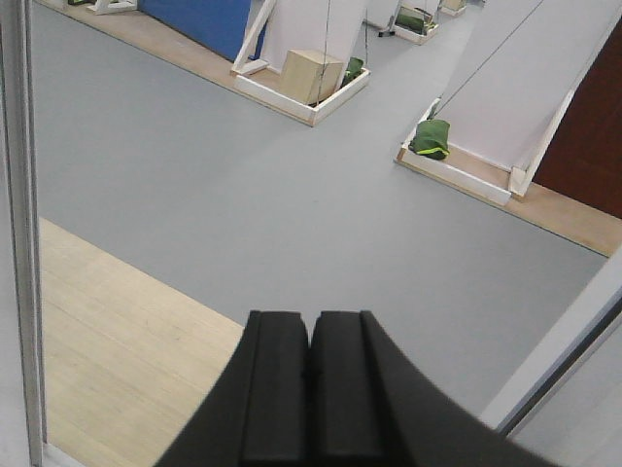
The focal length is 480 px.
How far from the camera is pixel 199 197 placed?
188.9cm

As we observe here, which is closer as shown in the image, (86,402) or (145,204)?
(86,402)

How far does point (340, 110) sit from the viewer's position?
3.090 meters

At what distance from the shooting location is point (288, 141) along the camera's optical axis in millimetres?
2521

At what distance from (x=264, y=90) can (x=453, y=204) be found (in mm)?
1242

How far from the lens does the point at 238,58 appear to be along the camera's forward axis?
3042 mm

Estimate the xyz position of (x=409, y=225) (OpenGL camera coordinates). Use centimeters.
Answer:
(43.2, -4.8, -218.9)

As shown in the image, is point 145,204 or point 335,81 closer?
point 145,204

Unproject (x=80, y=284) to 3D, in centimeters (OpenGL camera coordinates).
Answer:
(-64.9, -19.5, -134.7)

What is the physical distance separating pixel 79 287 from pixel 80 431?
441mm

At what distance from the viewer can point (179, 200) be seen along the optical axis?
1834 millimetres

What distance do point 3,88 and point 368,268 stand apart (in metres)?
1.501

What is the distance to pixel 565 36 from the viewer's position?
262.6 centimetres

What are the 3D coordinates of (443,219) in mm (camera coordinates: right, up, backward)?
(620, -23, -2323)

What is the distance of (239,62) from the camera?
304.0 cm

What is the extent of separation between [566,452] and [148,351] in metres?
1.055

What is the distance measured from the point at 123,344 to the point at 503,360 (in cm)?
119.9

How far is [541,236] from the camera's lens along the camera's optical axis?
246.1 centimetres

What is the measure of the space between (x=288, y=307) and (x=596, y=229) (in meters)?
2.005

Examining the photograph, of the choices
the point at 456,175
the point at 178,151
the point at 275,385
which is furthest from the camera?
the point at 456,175

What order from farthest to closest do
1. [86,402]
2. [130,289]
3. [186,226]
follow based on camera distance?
[186,226]
[130,289]
[86,402]

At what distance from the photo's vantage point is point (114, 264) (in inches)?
57.14

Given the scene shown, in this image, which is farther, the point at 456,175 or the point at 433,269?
the point at 456,175
